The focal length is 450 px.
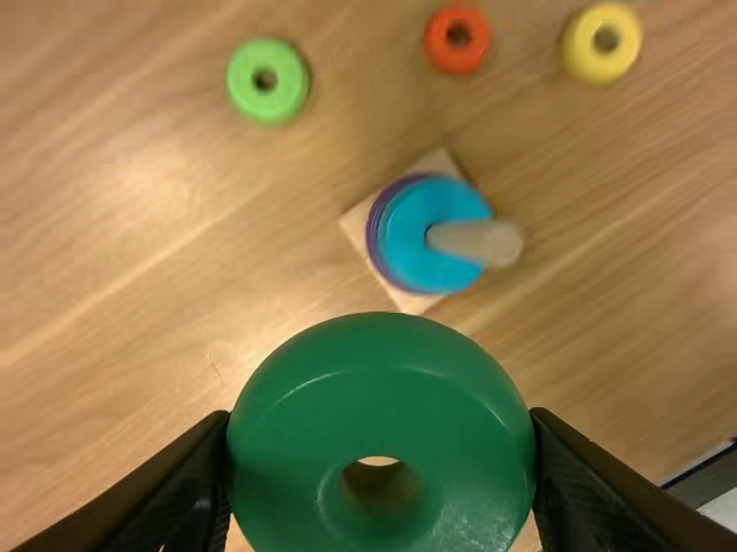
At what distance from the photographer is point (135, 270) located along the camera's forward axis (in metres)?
0.32

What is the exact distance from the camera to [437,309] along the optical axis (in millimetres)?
324

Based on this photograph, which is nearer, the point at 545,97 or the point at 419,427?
the point at 419,427

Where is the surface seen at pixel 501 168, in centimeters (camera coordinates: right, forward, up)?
(9.0, 31.4, 7.4)

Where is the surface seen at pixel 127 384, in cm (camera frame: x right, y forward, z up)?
(-17.9, 32.6, -8.1)

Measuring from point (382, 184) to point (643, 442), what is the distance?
10.87 inches

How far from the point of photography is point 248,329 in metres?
0.32

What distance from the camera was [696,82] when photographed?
310mm

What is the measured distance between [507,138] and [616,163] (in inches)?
3.16

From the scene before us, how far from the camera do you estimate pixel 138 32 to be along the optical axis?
0.30 meters

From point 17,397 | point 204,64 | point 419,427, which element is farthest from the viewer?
point 17,397

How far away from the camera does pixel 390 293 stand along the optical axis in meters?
0.30

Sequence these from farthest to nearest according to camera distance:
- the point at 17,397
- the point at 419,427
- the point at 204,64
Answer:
the point at 17,397
the point at 204,64
the point at 419,427

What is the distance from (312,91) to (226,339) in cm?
18.4

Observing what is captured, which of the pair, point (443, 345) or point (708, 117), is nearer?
point (443, 345)

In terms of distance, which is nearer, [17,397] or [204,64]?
[204,64]

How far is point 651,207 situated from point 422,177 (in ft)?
0.57

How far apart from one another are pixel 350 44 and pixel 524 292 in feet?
0.69

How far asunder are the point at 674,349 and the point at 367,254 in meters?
0.24

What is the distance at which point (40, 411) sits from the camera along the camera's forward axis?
0.33 metres

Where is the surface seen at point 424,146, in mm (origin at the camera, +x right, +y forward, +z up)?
(36, 311, 88)

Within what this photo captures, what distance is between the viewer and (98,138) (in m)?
0.31

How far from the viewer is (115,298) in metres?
0.32
